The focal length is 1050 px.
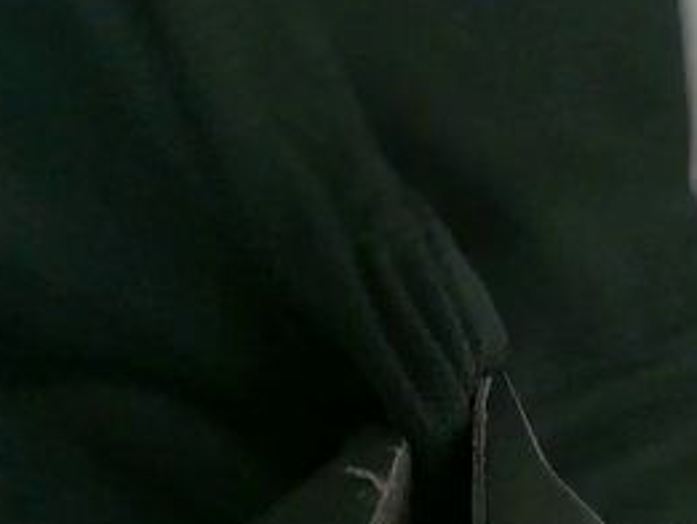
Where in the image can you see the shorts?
[206,25]

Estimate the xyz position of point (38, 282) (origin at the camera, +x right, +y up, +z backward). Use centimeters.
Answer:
(-5.0, -0.3, -17.9)

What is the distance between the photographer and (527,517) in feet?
0.297

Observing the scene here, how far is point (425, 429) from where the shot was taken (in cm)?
12.2

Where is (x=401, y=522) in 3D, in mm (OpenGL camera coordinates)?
(5, -25, -102)

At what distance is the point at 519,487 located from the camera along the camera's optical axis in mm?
98

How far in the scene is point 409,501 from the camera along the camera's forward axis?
107mm

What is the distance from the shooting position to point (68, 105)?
0.571 feet

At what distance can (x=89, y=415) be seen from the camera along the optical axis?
185 millimetres

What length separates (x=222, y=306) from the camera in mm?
177

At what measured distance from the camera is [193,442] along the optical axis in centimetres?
18.2
